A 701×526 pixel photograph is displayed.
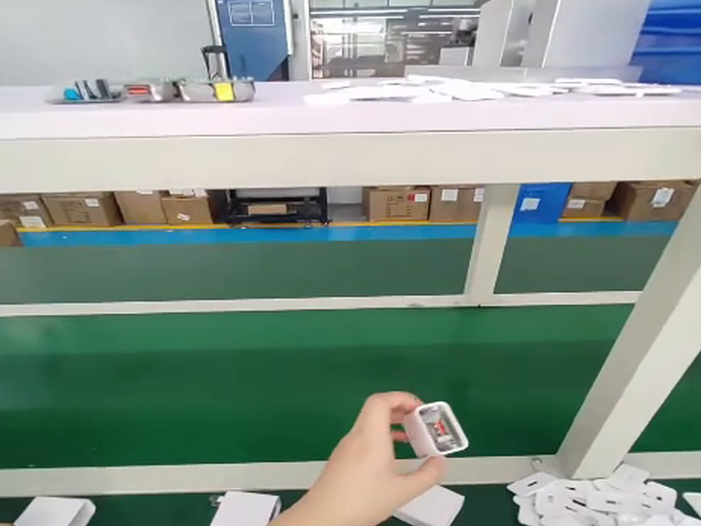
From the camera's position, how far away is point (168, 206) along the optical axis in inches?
136.00

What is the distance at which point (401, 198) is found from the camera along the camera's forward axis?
3.386 metres

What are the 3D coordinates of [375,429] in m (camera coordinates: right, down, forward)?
(0.019, 0.171, 0.353)

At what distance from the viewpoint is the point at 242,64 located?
9.862ft

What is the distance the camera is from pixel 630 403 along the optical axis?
0.398m

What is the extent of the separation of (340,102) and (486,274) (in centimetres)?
58.0

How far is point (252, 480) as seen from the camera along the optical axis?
46.1cm

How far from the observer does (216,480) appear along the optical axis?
0.459m

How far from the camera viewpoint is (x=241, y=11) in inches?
109.55

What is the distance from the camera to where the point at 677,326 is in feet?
1.151

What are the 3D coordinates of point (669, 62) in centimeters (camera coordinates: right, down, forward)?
(34.4, -28.1, 57.2)

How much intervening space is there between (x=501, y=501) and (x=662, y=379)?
8.92 inches

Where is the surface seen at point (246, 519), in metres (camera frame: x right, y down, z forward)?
(-0.098, 0.317, 0.408)

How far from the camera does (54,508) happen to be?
42.5 cm
